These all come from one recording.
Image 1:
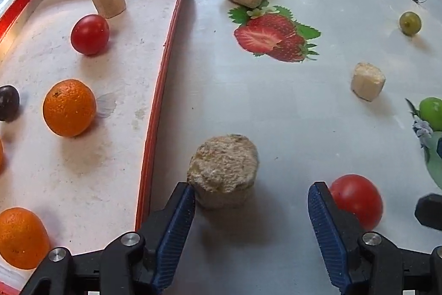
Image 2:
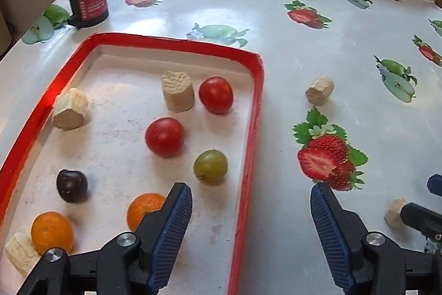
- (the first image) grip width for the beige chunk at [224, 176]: 34 mm
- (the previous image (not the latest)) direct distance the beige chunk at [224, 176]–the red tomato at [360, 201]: 68 mm
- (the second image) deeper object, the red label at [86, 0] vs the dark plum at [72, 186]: the red label
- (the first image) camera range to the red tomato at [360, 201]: 117 mm
